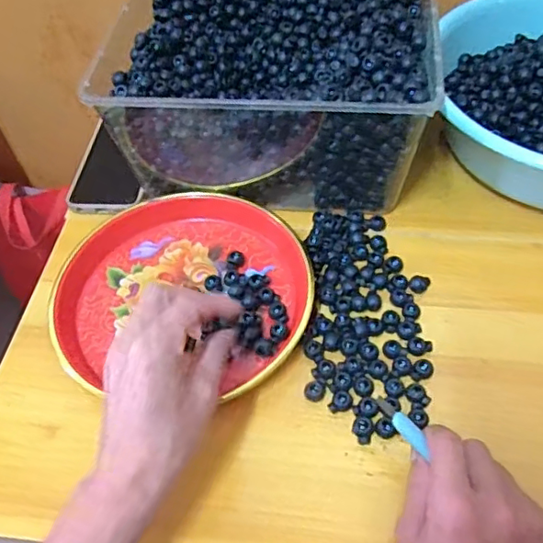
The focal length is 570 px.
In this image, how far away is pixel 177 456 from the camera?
1.124 ft

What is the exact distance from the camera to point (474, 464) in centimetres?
35.6

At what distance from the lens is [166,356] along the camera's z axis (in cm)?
34.5

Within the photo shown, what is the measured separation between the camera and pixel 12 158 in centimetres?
90.2

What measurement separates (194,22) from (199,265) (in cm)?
25.6

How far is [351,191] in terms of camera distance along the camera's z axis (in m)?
0.53

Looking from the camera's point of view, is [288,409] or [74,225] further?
[74,225]

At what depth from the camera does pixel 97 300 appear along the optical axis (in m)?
0.51

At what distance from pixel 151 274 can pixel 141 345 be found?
0.611 feet

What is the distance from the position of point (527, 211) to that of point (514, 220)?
16 millimetres

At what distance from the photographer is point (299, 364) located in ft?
1.51

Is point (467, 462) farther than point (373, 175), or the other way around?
point (373, 175)

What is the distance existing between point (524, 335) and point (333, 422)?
0.17 m

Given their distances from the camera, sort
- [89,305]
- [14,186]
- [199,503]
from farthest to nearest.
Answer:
1. [14,186]
2. [89,305]
3. [199,503]

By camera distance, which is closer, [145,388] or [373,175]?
[145,388]

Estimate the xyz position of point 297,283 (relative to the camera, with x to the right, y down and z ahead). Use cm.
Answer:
(2.3, 1.0, 50.3)

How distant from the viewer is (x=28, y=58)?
844mm

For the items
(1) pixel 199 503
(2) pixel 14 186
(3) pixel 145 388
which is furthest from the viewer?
(2) pixel 14 186

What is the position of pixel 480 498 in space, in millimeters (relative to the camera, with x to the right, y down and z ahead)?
(122, 133, 338)

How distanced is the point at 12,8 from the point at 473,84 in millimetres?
631

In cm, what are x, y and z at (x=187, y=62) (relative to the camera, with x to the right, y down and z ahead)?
(-8.1, -20.2, 55.1)

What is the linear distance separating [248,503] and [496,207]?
353 millimetres

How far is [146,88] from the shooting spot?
50.3cm
